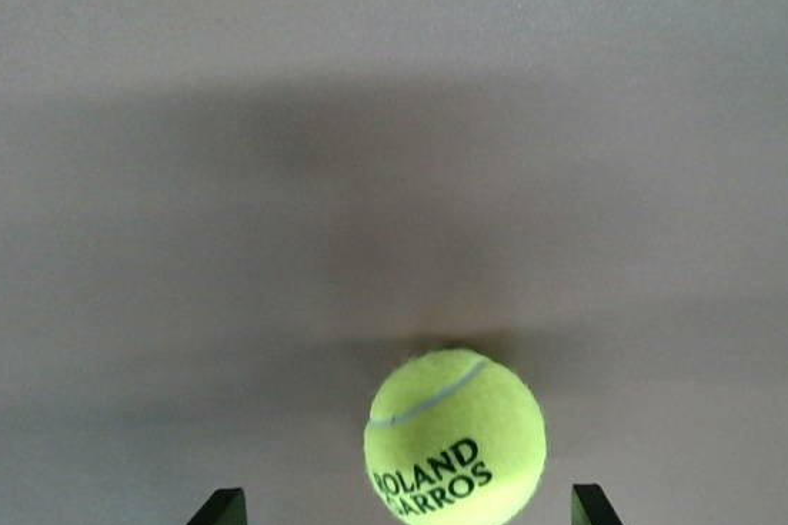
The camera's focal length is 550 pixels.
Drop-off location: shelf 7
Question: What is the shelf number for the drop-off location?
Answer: The drop-off location is shelf 7.

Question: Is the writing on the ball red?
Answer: No, it's black.

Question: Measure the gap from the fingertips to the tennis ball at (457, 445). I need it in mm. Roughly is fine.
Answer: The separation between the fingertips and the tennis ball at (457, 445) measures 22 mm.

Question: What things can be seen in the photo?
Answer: A tennis ball on a grey surface, with the tips of two dark gripper fingers at the bottom edge.

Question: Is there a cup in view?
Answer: No, there isn't.

